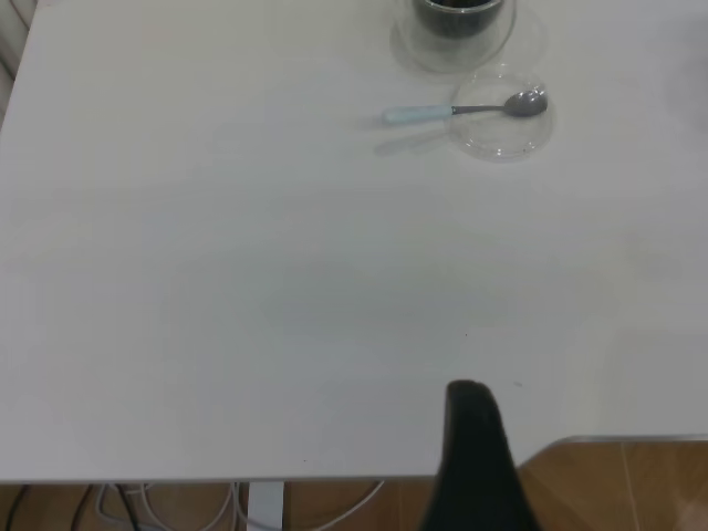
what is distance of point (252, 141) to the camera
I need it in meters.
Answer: Close to 0.564 m.
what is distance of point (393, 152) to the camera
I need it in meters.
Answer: Close to 0.555 m.
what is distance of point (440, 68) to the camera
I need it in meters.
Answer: Close to 0.589 m.
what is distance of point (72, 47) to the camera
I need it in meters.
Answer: Close to 0.610 m.
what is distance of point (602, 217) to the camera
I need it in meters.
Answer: Close to 0.523 m.
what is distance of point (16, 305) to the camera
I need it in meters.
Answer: Close to 0.508 m.
